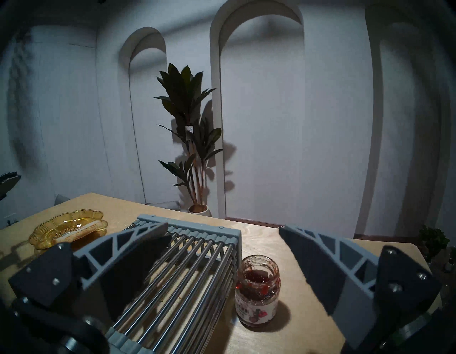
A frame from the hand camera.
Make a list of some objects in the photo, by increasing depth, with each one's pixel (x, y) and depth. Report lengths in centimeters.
glass jam jar: [257, 288], 17.9 cm
bread slice: [70, 237], 31.6 cm
potted plant: [184, 97], 137.8 cm

